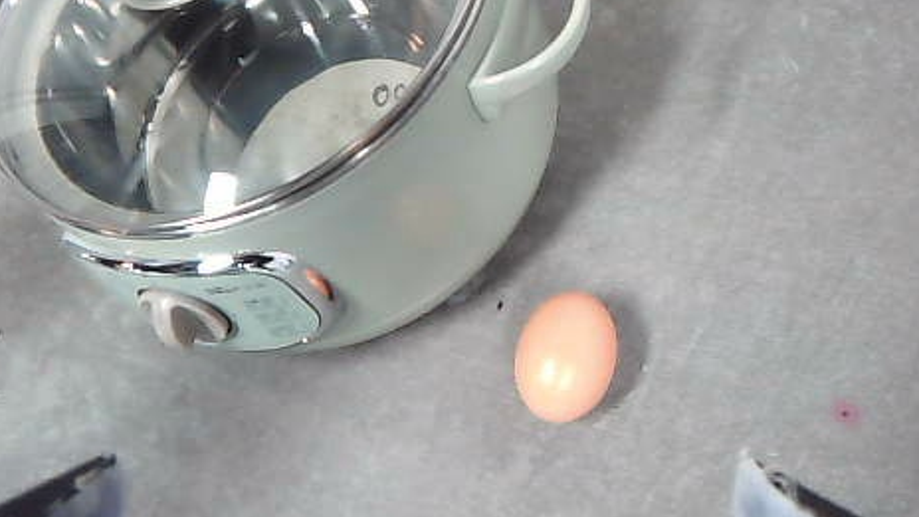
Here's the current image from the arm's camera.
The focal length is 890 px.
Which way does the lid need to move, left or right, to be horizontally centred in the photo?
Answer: right
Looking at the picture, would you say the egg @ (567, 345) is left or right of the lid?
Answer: right
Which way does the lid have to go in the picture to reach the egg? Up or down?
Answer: down
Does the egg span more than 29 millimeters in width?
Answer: yes
